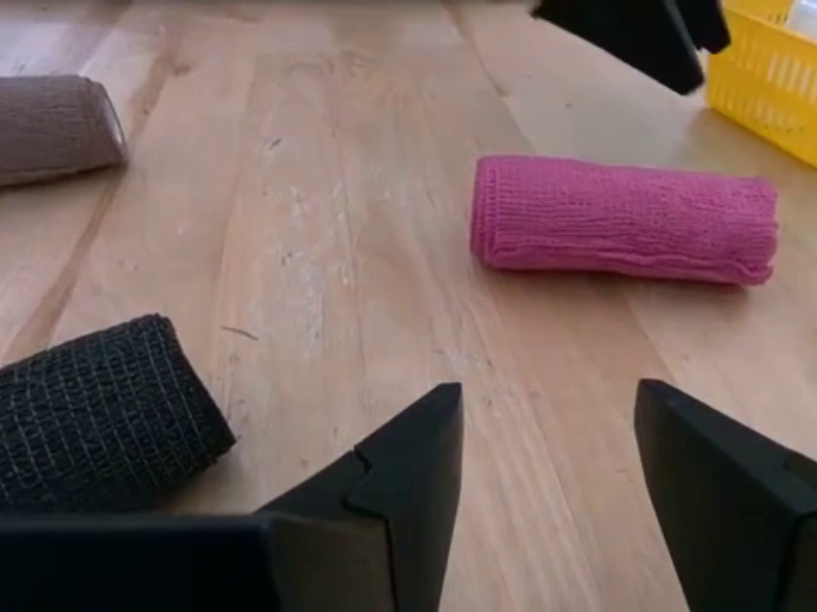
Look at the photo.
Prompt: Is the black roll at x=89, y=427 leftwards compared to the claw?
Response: Yes.

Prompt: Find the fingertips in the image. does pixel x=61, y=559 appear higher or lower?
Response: Lower.

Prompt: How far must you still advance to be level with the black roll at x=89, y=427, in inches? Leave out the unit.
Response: 0.2

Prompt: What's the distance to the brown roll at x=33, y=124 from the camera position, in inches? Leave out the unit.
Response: 8.4

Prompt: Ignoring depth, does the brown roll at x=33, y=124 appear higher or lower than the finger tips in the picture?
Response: Higher.

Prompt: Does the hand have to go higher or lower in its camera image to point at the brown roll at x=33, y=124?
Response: up

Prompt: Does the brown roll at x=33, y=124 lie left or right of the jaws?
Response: left

